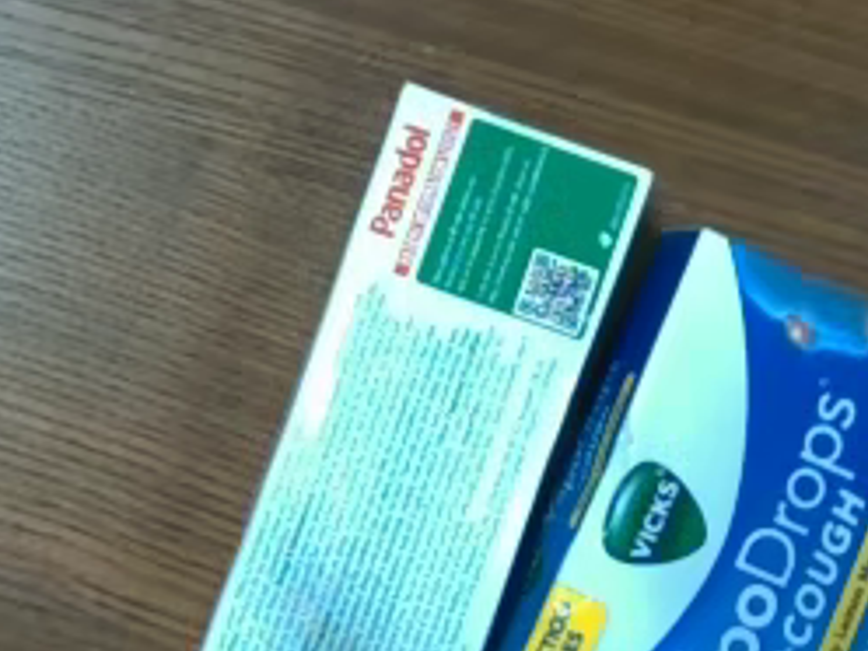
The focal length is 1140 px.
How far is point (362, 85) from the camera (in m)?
0.243
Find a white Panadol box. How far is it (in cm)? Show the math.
Pixel: (425, 407)
Opposite edges: (301, 376), (548, 465)
Size in the image = sqrt((548 - 301)^2 + (465 - 376)^2) = 263 px
Physical size: about 5.0 cm
Distance from the camera = focal length * physical size / size in the image = 1140 * 5.0 / 263 = 21.7 cm
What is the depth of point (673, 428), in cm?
21.6
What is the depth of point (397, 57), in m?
0.244
